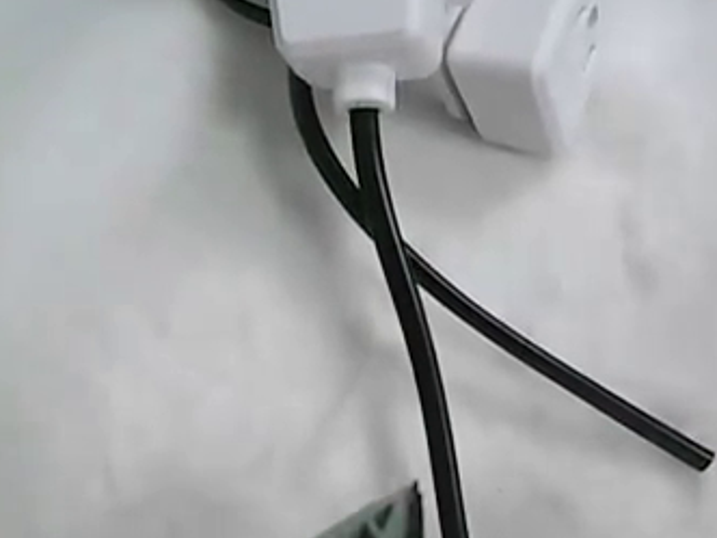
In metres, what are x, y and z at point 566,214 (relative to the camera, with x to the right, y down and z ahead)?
(0.040, -0.011, 0.187)

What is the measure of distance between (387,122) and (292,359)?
2.01 inches

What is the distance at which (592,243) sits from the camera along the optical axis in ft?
0.607

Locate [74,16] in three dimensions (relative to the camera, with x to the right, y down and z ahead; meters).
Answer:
(-0.058, -0.052, 0.214)

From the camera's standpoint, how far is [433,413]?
6.41 inches

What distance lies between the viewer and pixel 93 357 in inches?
7.47

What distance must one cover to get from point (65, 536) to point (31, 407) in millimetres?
25

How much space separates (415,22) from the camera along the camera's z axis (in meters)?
0.164

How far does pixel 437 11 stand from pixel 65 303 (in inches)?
3.50

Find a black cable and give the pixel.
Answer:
[437, 469]

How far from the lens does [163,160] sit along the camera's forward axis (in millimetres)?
200

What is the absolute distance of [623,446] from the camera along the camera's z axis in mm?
171

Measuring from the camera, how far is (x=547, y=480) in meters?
0.172

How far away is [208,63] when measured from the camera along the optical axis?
0.205 metres

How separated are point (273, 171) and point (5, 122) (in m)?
0.057
